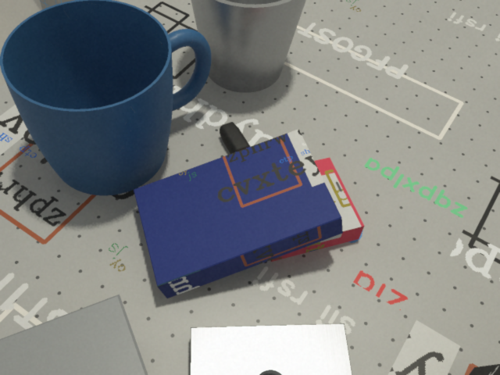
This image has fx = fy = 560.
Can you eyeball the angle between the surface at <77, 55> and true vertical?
5°
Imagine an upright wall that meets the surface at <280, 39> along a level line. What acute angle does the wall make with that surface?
9°
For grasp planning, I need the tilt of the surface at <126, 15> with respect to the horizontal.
90°
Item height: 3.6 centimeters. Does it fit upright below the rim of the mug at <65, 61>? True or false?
true
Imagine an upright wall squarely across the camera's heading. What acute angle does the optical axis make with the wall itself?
36°
